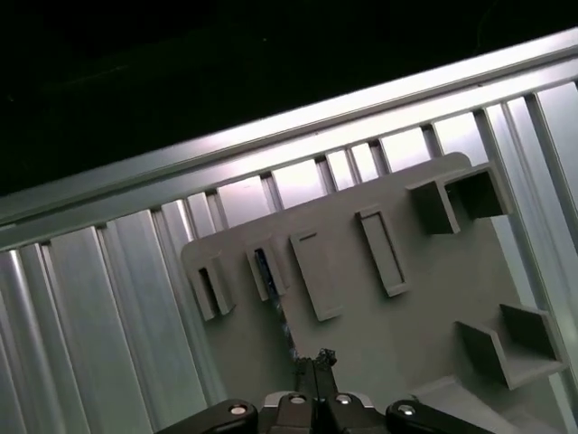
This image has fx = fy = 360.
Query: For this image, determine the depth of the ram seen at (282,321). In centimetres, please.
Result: I'd estimate 23.5 centimetres.
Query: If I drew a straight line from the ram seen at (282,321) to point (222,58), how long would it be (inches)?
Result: Just about 31.7 inches.
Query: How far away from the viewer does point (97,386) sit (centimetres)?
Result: Around 23.8 centimetres.
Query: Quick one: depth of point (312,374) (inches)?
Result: It's 5.8 inches away.
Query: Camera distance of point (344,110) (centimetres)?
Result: 24.9 centimetres, roughly.
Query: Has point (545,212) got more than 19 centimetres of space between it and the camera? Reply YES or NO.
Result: YES
